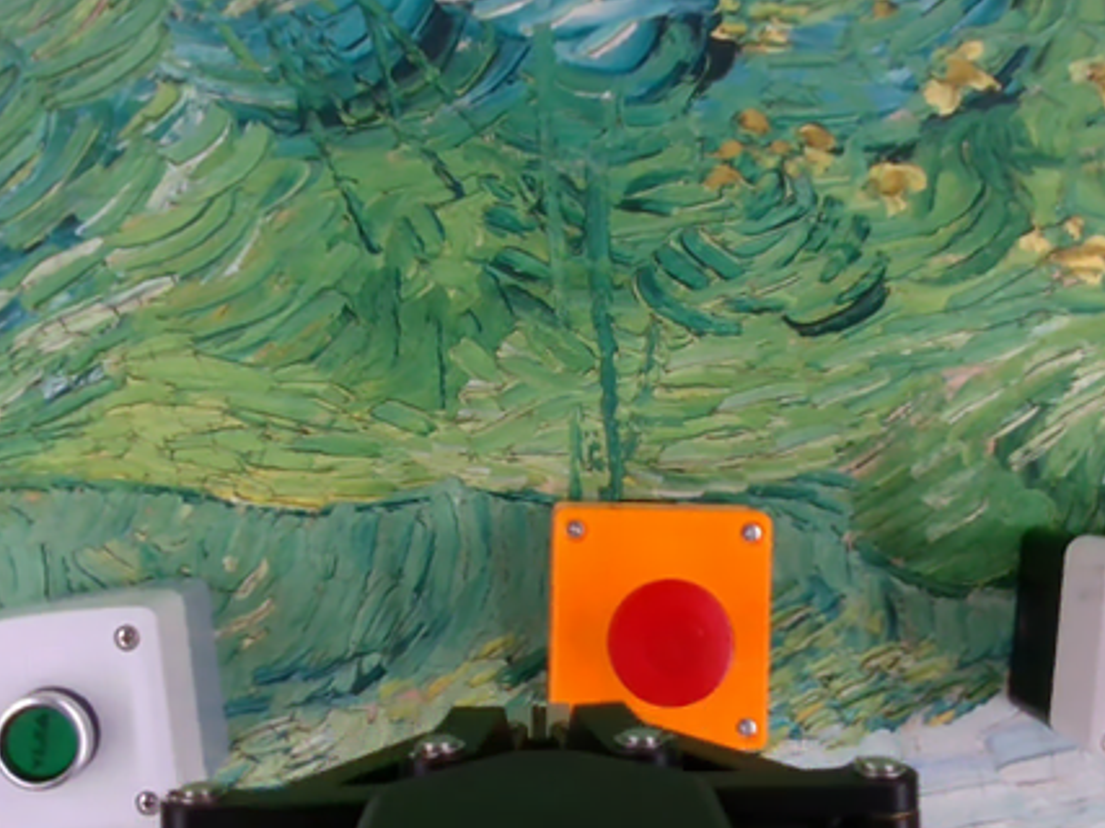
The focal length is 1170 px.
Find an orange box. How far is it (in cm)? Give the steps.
Pixel: (661, 567)
Endpoints: (552, 623), (770, 628)
Size in the image = sqrt((770 - 552)**2 + (628 - 623)**2) = 218 px
Actual size ~ 7.2 cm
Depth = focal length * actual size / size in the image = 1170 * 7.2 / 218 = 38.6 cm
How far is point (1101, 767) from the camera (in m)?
0.46
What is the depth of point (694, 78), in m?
0.45
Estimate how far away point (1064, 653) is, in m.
0.41
